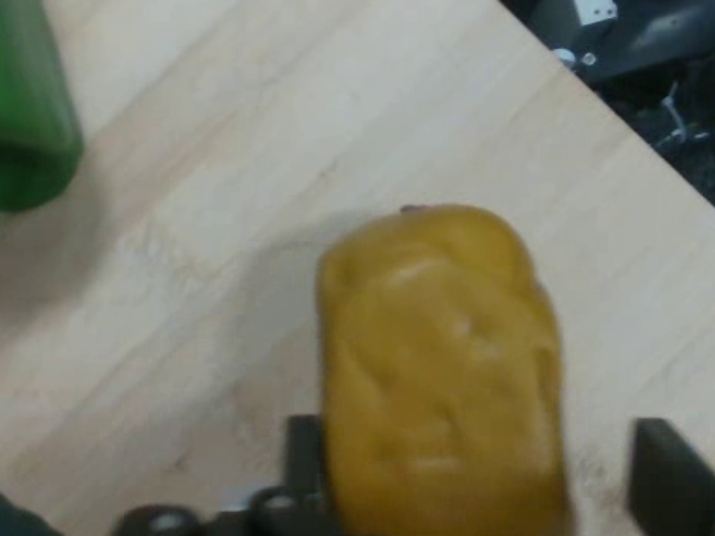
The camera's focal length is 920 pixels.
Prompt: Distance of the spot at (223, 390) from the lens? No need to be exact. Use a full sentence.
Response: The distance between the lens and the spot at (223, 390) is 237 mm.

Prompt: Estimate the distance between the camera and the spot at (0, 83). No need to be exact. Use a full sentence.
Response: The spot at (0, 83) appears at a camera distance of 189 mm.

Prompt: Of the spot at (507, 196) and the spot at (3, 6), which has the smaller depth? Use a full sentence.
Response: Of the spot at (3, 6) and the spot at (507, 196), the one nearer the lens is the spot at (3, 6).

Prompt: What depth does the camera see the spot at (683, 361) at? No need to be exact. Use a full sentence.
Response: The camera depth at the spot at (683, 361) is 244 mm.

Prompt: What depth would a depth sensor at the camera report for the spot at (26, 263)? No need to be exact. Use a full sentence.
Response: Seen from the camera, the spot at (26, 263) lies at a depth of 239 mm.

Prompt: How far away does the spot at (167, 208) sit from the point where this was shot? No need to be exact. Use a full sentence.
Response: The spot at (167, 208) is at a depth of 243 mm.

